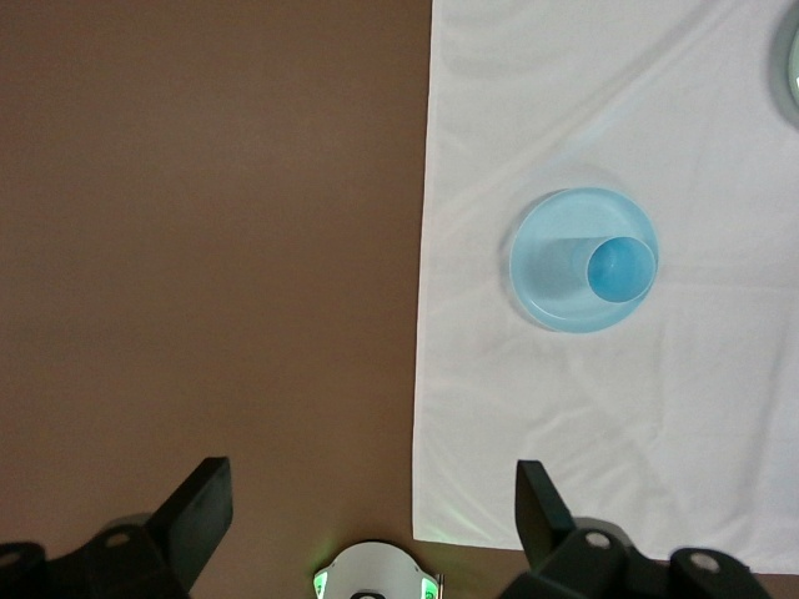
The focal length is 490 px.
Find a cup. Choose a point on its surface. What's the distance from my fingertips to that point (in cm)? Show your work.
Where the fingertips would meet: pixel (373, 487), depth ≈ 16.4 cm
Cup: pixel (621, 270), depth ≈ 56.3 cm
Ahead = object depth − fingertip depth = 56.3 − 16.4 = 39.9 cm
Right of the fingertips ≈ 26.4 cm
Down from the fingertips ≈ -10.3 cm
Straight-line distance = √(ahead² + right² + down²) = √(39.9² + 26.4² + (-10.3)²) = 48.9 cm
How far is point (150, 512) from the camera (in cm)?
72.8
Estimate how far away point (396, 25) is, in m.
0.563
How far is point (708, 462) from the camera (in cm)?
67.4
